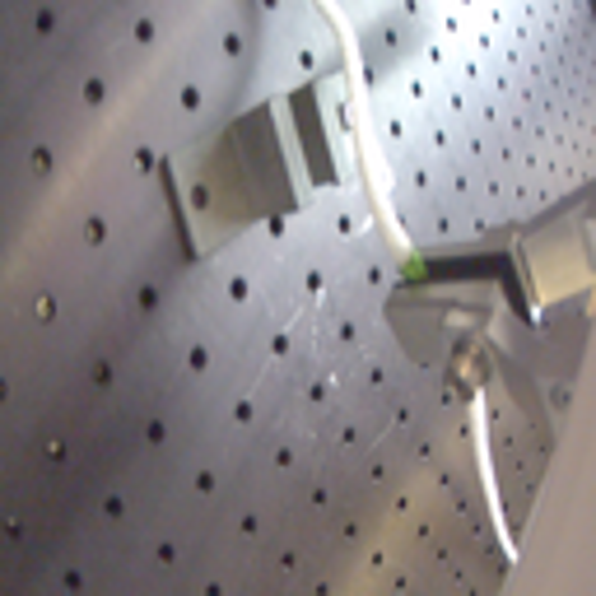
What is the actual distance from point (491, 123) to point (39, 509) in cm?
27.6

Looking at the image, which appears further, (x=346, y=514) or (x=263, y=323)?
(x=346, y=514)

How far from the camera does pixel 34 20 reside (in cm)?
13.0

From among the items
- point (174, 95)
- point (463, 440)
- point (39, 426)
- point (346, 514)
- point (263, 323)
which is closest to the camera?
point (39, 426)

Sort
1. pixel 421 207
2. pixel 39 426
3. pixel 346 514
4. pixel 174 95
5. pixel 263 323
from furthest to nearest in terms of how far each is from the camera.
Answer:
pixel 421 207, pixel 346 514, pixel 263 323, pixel 174 95, pixel 39 426

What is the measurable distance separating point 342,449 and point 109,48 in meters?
0.153

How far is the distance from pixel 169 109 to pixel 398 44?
122mm

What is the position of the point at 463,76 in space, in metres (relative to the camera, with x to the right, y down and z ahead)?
(0.091, -0.096, 0.257)

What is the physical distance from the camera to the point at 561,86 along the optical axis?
338 mm

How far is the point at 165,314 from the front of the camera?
0.533 feet

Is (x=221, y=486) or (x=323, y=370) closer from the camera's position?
(x=221, y=486)

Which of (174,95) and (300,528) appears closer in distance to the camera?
(174,95)

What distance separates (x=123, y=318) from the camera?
154 mm

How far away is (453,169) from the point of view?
25.3cm

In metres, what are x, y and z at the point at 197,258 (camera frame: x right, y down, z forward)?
(-0.036, -0.011, 0.168)

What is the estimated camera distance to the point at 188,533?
17.0 centimetres

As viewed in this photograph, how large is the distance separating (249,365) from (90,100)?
0.302ft

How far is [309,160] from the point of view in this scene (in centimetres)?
17.9

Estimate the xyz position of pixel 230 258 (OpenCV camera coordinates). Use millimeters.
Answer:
(-26, -12, 176)

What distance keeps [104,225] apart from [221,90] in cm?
5.7

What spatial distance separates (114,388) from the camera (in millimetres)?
152

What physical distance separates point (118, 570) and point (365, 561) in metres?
0.120

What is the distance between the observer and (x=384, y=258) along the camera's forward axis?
0.731ft
